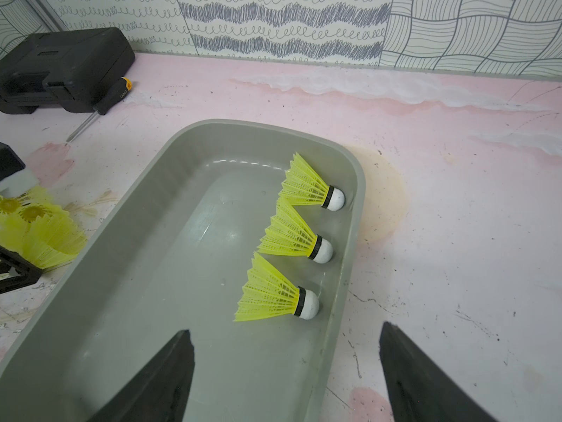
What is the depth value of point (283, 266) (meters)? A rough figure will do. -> 0.27 meters
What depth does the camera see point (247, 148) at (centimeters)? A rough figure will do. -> 33 centimeters
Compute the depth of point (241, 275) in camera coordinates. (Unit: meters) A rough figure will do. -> 0.27 meters
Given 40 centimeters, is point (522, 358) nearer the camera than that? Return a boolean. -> true
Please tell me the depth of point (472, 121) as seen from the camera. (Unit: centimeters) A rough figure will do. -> 34 centimeters
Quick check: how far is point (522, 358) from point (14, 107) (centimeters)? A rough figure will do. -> 86 centimeters
